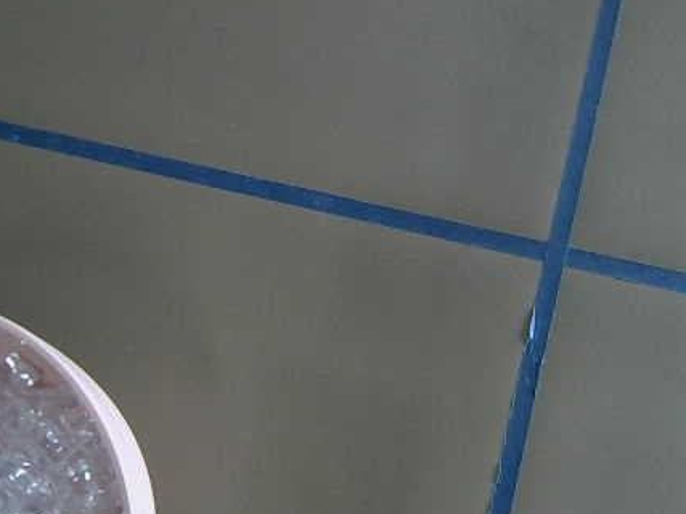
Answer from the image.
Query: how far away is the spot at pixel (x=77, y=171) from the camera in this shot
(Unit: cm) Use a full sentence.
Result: The spot at pixel (x=77, y=171) lies at roughly 40.5 centimeters from the camera.
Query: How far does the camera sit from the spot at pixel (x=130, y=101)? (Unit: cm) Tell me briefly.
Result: The spot at pixel (x=130, y=101) sits 40.9 centimeters from the camera.
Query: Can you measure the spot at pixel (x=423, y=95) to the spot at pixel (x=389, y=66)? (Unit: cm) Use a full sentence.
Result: The vector from the spot at pixel (x=423, y=95) to the spot at pixel (x=389, y=66) has a length of 2.4 centimeters.
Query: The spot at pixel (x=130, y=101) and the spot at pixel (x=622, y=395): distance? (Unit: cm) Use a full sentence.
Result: A straight line from the spot at pixel (x=130, y=101) to the spot at pixel (x=622, y=395) would be 29.5 centimeters long.
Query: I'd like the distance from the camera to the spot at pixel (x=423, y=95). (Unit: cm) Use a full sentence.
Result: The distance between the lens and the spot at pixel (x=423, y=95) is 38.9 centimeters.
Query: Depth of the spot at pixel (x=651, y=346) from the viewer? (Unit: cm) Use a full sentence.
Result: By my estimate, the spot at pixel (x=651, y=346) is 35.0 centimeters from the camera.
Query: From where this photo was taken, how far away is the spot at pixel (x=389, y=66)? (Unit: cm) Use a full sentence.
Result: From where the picture was taken, the spot at pixel (x=389, y=66) is about 39.4 centimeters away.
